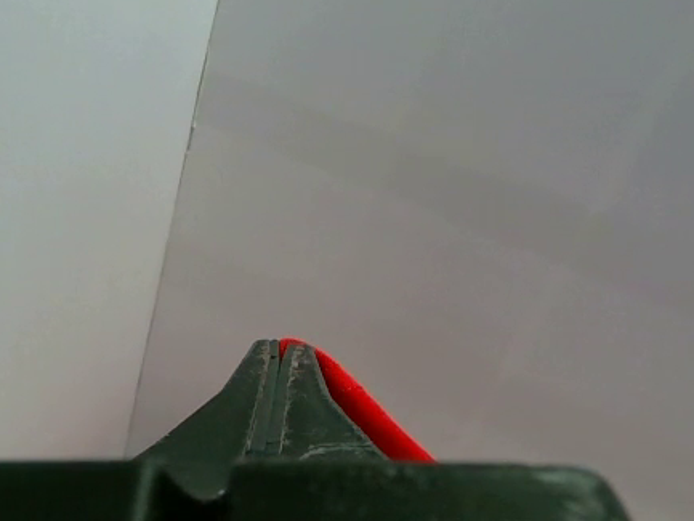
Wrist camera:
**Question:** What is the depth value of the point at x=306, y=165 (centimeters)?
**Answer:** Approx. 61.1 centimeters.

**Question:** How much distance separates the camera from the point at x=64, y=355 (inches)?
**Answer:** Approx. 21.8 inches.

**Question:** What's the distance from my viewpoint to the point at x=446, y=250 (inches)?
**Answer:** Approx. 24.0 inches.

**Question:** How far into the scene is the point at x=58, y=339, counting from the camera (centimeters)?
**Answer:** Approx. 53.2 centimeters.

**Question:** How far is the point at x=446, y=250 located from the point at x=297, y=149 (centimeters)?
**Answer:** Approx. 17.2 centimeters.

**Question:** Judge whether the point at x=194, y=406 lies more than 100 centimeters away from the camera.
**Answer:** Nope.

